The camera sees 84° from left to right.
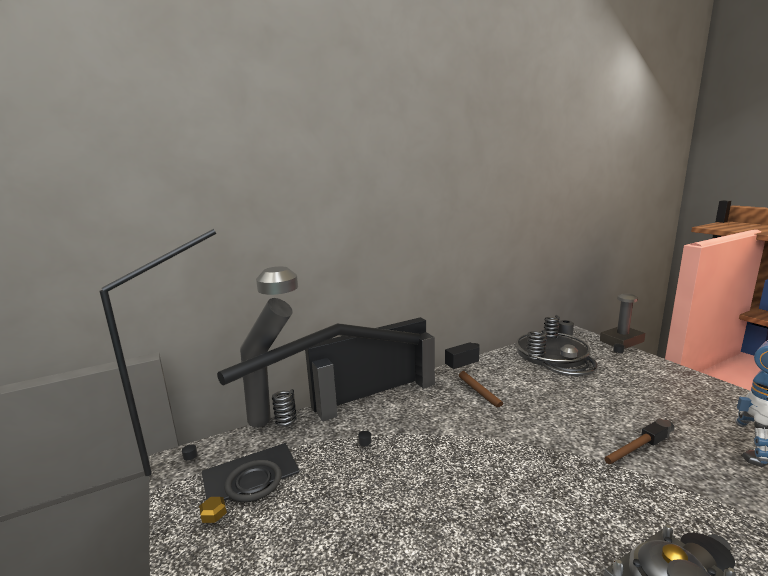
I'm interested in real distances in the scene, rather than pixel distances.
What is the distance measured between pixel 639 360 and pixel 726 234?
2.392 feet

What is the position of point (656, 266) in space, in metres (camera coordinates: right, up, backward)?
(1.770, 0.140, -2.769)

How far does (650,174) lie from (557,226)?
30.89 inches

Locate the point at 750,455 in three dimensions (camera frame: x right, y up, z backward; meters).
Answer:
(0.903, -0.413, -1.051)

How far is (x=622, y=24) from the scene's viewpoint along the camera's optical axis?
211.6cm

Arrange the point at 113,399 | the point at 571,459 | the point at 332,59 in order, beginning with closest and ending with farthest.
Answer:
the point at 571,459
the point at 113,399
the point at 332,59

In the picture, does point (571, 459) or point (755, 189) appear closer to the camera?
point (571, 459)

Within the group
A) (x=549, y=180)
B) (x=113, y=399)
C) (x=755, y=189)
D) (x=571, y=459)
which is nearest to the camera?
(x=571, y=459)

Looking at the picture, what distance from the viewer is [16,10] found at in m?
1.105

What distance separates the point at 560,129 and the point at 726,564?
1.863 meters

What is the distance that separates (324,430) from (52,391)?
0.802 metres

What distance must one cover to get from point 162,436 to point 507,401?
114.2 cm

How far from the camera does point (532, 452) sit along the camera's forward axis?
111.8 cm

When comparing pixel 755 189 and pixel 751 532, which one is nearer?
pixel 751 532

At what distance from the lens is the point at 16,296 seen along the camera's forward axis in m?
1.248

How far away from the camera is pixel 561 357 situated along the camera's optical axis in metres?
1.566

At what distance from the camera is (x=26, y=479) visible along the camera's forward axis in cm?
126.8

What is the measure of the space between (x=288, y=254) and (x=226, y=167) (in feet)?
1.207

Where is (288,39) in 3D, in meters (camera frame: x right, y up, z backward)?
(-0.319, 0.830, -1.424)

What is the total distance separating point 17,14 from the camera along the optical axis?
110.8 cm

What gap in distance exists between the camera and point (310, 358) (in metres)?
1.281

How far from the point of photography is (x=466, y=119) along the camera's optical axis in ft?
5.986

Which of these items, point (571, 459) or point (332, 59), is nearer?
point (571, 459)
